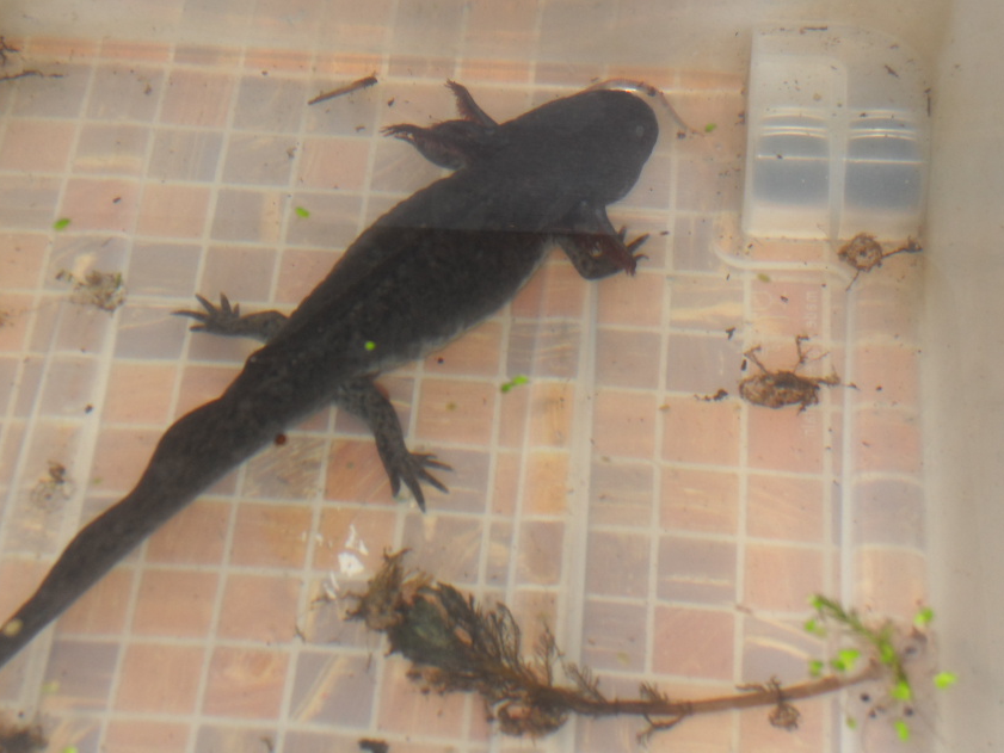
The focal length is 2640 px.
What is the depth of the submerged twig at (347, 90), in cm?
82.3
